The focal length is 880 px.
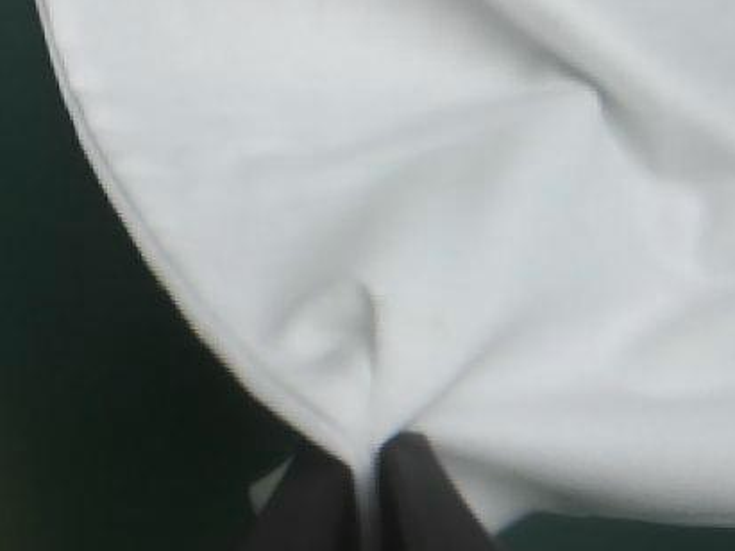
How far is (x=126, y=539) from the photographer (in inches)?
8.89

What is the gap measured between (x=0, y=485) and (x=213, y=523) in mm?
54

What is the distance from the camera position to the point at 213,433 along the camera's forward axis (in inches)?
8.98

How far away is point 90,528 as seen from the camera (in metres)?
0.23

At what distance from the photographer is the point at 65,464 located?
0.736 ft

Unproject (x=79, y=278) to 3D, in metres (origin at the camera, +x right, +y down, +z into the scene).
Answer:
(-0.073, 0.001, 0.225)

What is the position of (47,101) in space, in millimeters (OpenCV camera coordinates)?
(-81, -45, 225)

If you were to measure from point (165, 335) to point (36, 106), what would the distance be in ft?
0.22

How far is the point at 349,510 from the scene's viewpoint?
10.2 cm

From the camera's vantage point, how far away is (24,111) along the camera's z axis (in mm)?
225

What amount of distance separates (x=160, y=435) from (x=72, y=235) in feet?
0.18

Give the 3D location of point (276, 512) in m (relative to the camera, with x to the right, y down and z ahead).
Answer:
(-0.010, 0.025, 0.094)

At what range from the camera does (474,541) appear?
0.09 metres

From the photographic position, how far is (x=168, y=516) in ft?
0.74

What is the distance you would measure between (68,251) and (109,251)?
1.0cm

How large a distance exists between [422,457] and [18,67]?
0.553 feet

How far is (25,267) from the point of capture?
224 millimetres

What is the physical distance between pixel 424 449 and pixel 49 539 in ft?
0.49
